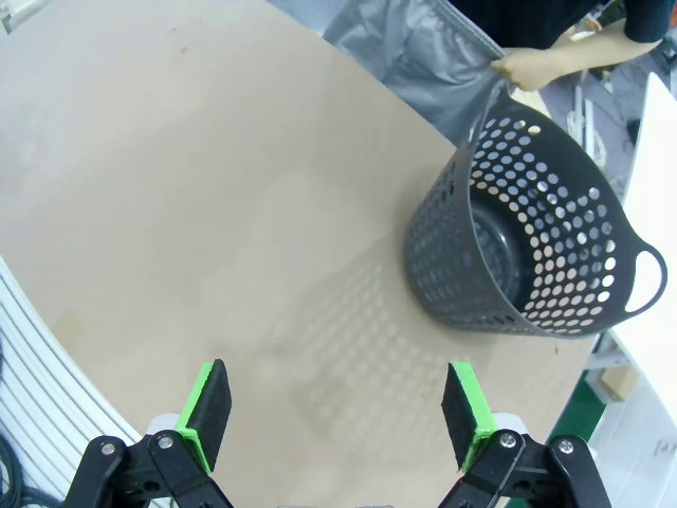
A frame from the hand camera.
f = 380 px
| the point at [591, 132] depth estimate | 188.3cm. |
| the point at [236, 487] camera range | 38.2cm. |
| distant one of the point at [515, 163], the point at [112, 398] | The point at [515, 163]. |
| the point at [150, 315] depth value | 40.7cm. |
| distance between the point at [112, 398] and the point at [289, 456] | 21.9cm. |
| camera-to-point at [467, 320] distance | 41.6cm. |
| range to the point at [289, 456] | 40.6cm. |
